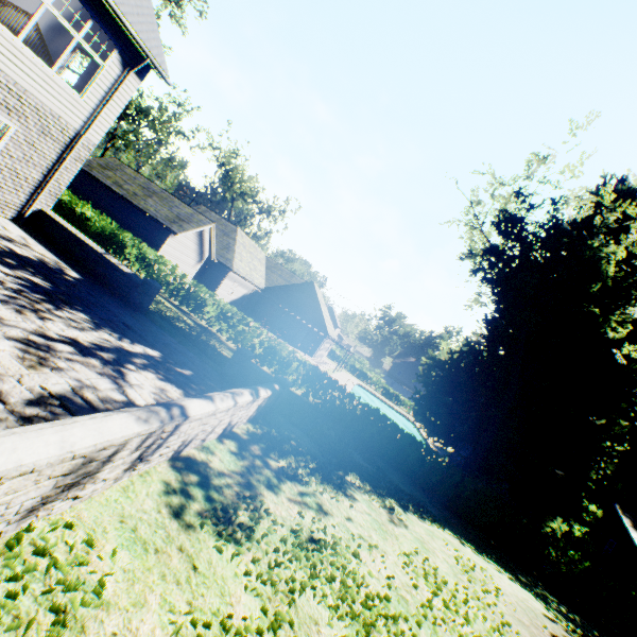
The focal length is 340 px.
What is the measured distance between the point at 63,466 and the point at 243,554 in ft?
7.89

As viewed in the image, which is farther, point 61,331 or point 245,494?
point 61,331

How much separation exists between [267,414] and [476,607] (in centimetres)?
593

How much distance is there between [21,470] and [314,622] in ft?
11.4

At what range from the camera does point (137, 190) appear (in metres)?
26.1

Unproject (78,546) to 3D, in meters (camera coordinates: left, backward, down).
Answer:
(2.11, -3.03, 2.00)

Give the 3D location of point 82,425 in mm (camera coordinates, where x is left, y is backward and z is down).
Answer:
(2061, -3000, 930)

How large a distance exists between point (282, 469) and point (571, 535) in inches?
1210

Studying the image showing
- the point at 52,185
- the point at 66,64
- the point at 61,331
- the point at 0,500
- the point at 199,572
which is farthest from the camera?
the point at 66,64

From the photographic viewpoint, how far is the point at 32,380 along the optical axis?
453 cm

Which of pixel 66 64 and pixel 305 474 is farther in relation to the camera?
pixel 66 64

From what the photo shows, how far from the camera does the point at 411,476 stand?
17.6 metres

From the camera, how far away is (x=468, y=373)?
22529mm

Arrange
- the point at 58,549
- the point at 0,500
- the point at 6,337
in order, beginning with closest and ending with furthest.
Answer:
the point at 0,500 < the point at 58,549 < the point at 6,337

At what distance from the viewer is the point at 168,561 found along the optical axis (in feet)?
11.2

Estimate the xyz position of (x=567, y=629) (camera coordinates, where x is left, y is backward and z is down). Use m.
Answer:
(-6.44, -8.85, 8.02)

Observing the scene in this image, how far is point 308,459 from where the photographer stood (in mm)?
7974

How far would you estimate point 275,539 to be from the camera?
4774mm

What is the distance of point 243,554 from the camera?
415 centimetres

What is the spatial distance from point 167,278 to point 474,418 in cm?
2039

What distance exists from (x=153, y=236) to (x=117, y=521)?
24.3m

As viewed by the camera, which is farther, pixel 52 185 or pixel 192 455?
pixel 52 185

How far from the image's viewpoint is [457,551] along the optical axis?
29.0ft
